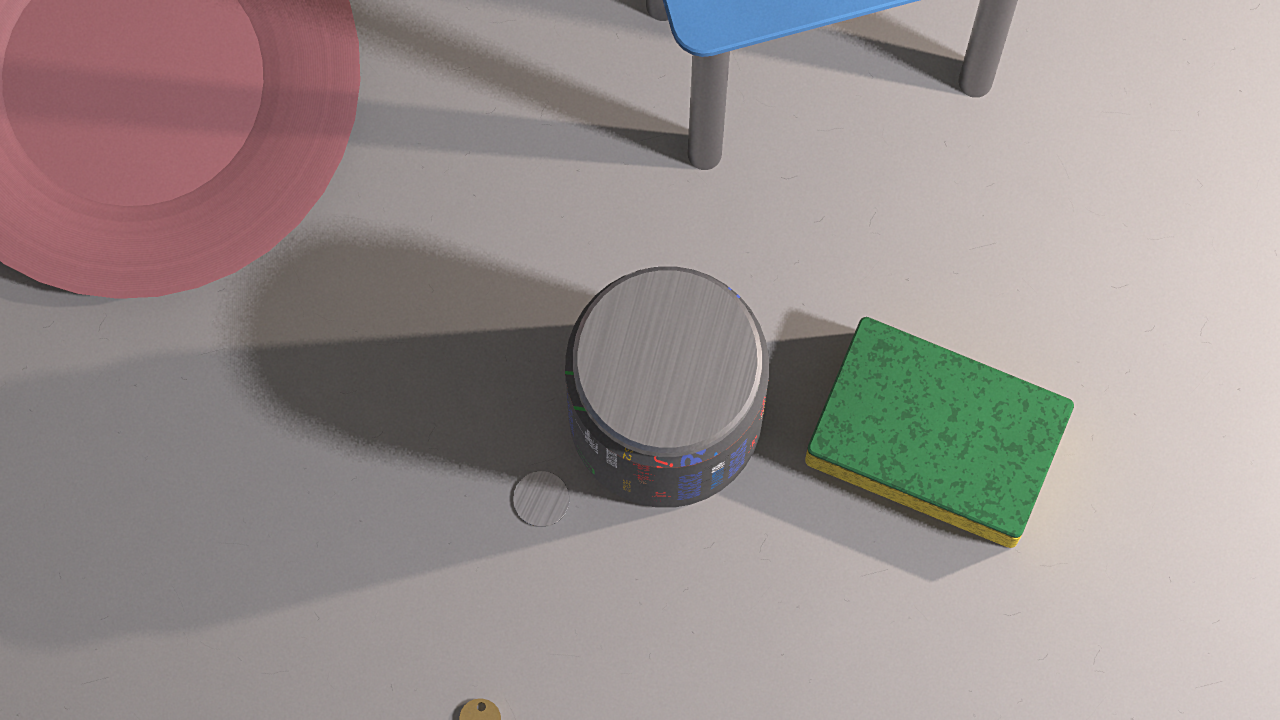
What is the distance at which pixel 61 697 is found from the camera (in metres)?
2.374

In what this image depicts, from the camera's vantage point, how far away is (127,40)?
2.419m

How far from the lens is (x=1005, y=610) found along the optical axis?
2.381 metres

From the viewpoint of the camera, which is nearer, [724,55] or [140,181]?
[724,55]

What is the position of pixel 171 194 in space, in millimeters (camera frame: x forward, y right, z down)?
(2407, -207, -73)

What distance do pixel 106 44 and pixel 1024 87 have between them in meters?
0.409

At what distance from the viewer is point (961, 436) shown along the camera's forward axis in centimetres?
235.3

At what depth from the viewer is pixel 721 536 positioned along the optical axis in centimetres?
238.6

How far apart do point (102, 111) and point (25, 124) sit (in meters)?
0.035

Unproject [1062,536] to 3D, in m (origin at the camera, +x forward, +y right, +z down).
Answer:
(2.386, 0.185, 0.077)

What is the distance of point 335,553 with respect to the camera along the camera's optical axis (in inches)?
93.88

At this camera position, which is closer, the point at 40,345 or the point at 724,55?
the point at 724,55

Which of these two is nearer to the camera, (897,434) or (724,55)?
(724,55)

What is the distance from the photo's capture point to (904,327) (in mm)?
2402

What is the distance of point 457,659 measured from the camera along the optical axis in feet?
7.798

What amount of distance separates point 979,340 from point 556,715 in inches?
9.83

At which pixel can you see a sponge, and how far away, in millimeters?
[938,432], 2354 millimeters

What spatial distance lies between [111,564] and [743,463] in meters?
0.281
